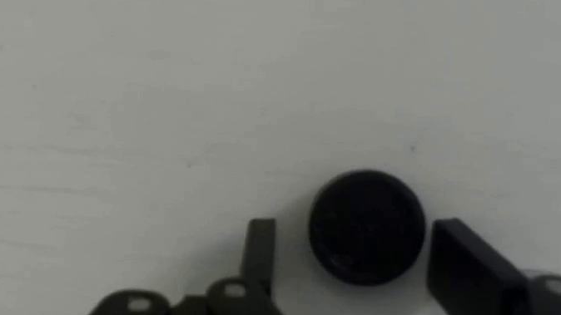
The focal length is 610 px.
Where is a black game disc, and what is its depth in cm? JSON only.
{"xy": [368, 228], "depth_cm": 16.4}
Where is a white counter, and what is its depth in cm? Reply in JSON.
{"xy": [45, 87], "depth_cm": 16.8}
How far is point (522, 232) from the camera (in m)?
0.172
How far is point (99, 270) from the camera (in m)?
0.172
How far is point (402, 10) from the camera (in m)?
0.166
